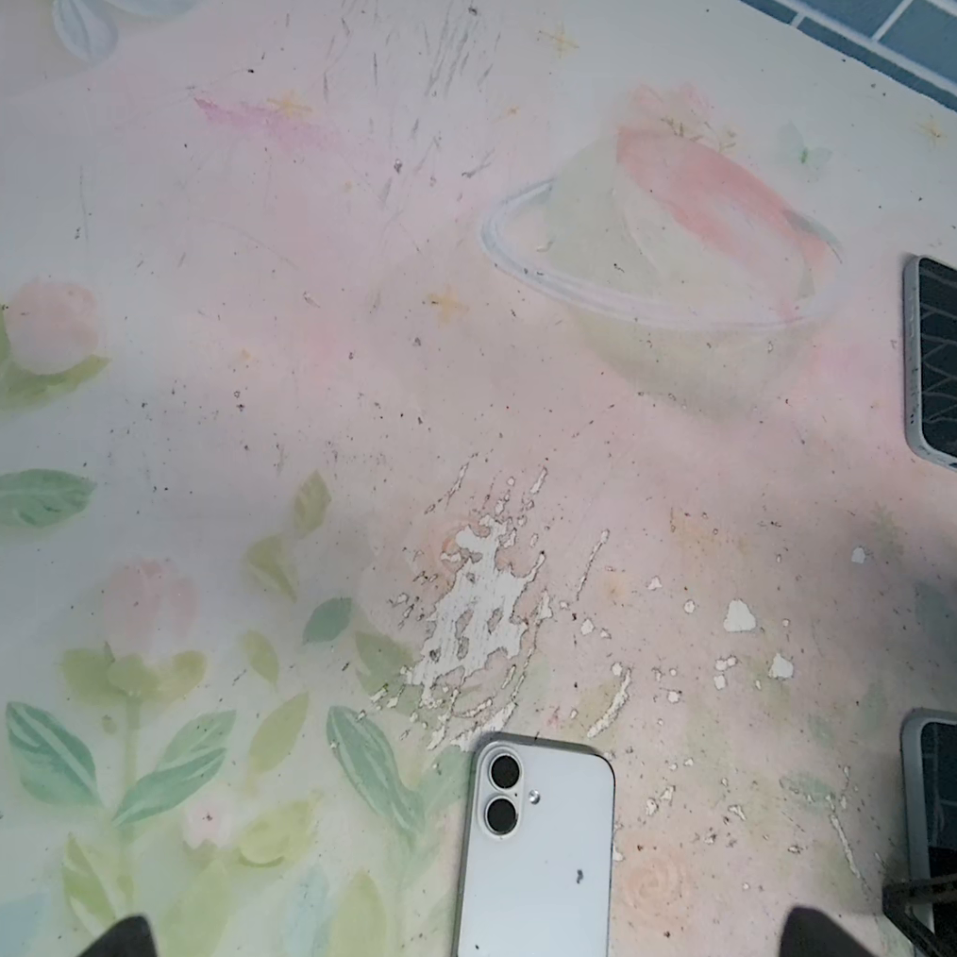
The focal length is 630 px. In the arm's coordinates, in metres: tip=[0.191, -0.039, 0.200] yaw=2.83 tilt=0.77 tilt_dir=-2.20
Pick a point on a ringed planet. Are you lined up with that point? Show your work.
Ringed planet: pixel (663, 249)
Going straight down, the gripper lands at: (327, 819)
Gap right in the picture ≈ 0.197 m
Gap up in the picture ≈ 0.314 m
Picture right, in the arm's axes = (cos(yaw), sin(yaw)) = (cos(2.83), sin(2.83)) = (-0.952, 0.307)
Picture up, in the arm's axes = (-sin(yaw), cos(yaw)) = (-0.307, -0.952)
Move = gap right * picture right + gap up * picture up = 0.197 * (-0.952, 0.307) + 0.314 * (-0.307, -0.952) = (-0.284, -0.238) m
Goal = tip + move = (0.191, -0.039) + (-0.284, -0.238) = (-0.093, -0.277) m
Distance to move = sqrt((-0.284)^2 + (-0.238)^2) = 0.371 m
Lined up (within 0.02 m)? 0.371 >= 0.02, so no
